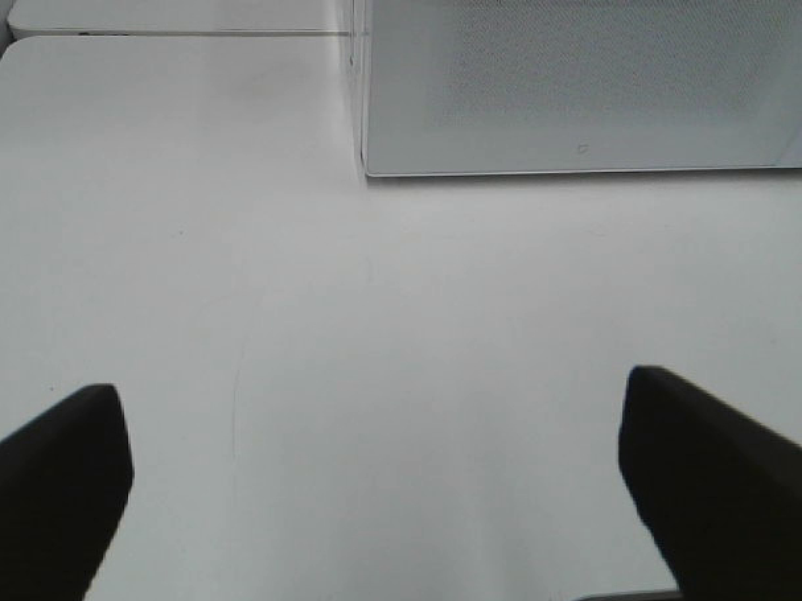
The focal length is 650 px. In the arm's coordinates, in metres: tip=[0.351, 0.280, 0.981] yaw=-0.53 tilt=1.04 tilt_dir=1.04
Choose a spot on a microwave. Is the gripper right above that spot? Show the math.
Microwave: at (468, 86)
Going straight down, the gripper lands: below the picture
Offset right in the picture: about 0.070 m
Offset up in the picture: about 0.362 m
Picture right, in the arm's axes = (cos(yaw), sin(yaw)) = (cos(-0.53), sin(-0.53)) = (0.863, -0.506)
Picture up, in the arm's axes = (-sin(yaw), cos(yaw)) = (0.506, 0.863)
Move = offset right * picture right + offset up * picture up = 0.070 * (0.863, -0.506) + 0.362 * (0.506, 0.863) = (0.244, 0.277) m
Goal = tip + move = (0.351, 0.280) + (0.244, 0.277) = (0.595, 0.557) m
Distance to move = sqrt(0.244^2 + 0.277^2) = 0.369 m
Lined up (within 0.02 m)? 0.369 >= 0.02, so no
